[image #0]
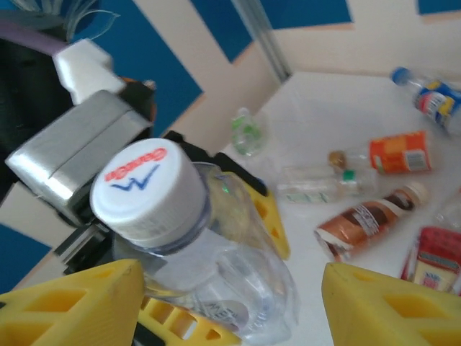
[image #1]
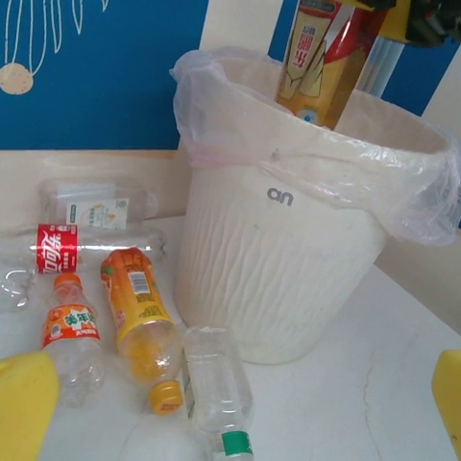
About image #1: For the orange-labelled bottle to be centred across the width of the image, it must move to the right.
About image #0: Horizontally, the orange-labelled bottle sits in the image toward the right.
